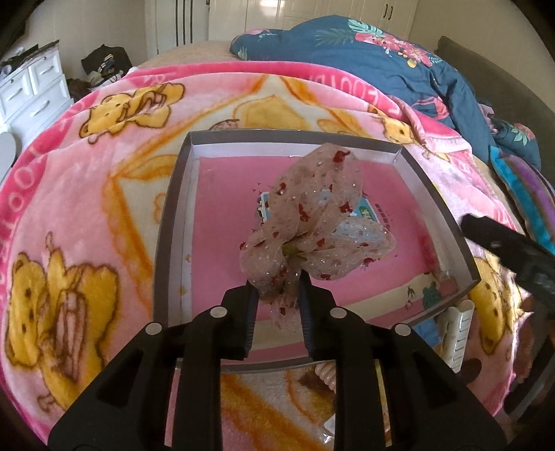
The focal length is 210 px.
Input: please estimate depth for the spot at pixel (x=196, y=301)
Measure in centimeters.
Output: Approximately 15 centimeters.
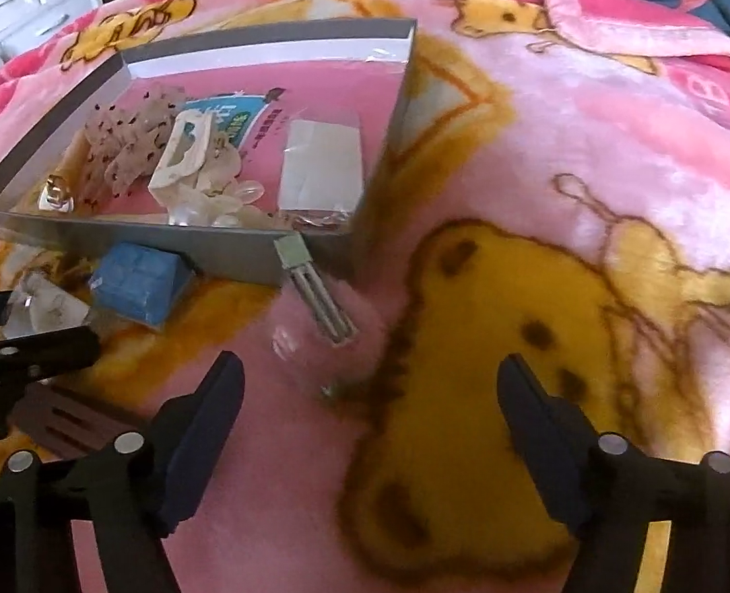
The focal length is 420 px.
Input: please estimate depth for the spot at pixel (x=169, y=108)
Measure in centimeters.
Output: Approximately 23 centimeters.
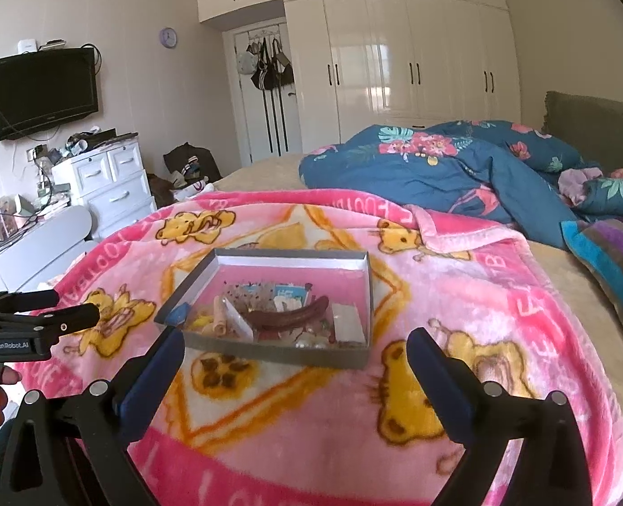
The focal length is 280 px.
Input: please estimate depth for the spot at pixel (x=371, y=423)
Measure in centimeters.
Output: Approximately 24 centimeters.
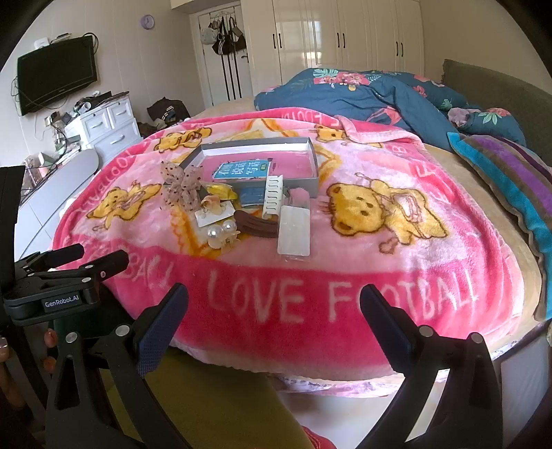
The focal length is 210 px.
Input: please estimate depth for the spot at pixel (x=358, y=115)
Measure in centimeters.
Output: Approximately 64 centimeters.
